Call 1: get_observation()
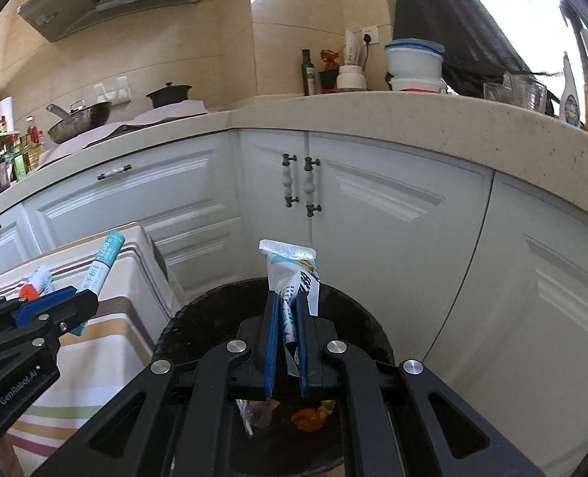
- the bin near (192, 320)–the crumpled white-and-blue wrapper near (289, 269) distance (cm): 22.6
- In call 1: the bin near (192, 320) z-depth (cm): 30.0
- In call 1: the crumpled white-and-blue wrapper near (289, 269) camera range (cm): 14.5
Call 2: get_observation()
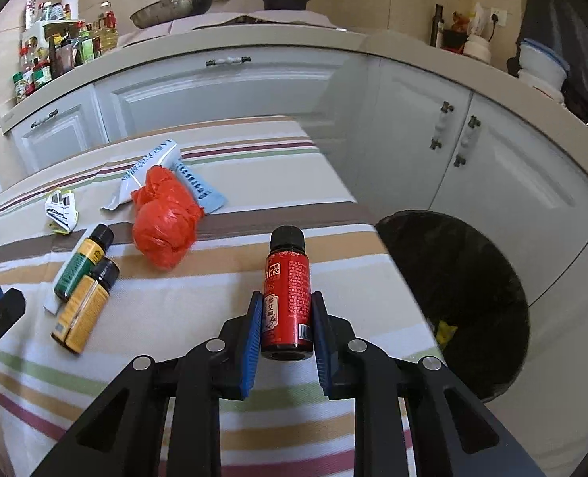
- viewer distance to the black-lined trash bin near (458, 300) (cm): 33.8
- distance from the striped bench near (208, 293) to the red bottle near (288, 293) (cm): 6.1
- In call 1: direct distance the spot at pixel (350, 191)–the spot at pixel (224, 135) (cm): 52.5
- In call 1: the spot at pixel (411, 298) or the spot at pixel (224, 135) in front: spot at pixel (411, 298)
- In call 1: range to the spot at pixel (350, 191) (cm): 39.0
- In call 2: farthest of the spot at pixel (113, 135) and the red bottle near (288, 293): spot at pixel (113, 135)
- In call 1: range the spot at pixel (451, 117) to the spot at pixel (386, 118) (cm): 8.4
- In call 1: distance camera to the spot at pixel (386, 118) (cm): 24.3
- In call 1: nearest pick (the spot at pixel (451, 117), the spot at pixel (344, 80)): spot at pixel (451, 117)
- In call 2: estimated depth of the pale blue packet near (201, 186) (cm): 20.5
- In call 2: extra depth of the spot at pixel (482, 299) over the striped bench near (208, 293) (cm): 15.6
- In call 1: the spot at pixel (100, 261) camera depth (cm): 13.5
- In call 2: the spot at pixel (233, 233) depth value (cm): 17.9
